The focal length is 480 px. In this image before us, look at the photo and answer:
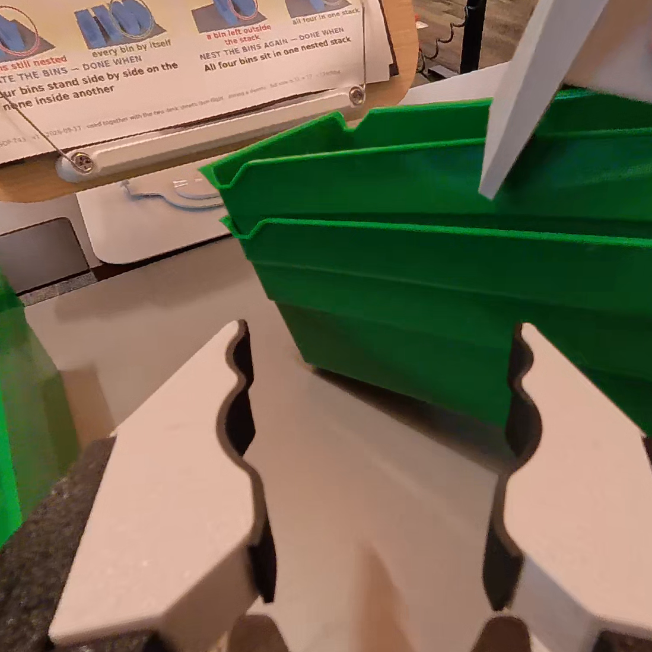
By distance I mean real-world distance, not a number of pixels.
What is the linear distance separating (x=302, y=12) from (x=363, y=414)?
28.1 centimetres

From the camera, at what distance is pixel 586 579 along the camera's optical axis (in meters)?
0.059

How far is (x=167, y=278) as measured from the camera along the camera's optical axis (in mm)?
408

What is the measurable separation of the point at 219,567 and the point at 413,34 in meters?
0.432

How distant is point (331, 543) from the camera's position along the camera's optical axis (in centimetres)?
23.5

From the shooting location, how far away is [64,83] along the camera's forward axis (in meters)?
0.320

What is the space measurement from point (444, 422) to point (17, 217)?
1.436 ft

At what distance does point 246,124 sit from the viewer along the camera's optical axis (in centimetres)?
34.5

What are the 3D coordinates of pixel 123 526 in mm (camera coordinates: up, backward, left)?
(-31, -75, 30)

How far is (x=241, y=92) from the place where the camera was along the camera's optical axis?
34.8 centimetres

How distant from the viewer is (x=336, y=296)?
0.801 feet

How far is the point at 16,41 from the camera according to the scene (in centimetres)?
31.2

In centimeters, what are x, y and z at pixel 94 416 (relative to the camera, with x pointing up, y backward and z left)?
(-6.0, -31.3, 13.9)

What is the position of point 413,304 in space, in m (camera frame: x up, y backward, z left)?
(0.008, -0.209, -0.041)

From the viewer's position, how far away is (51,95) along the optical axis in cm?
31.9
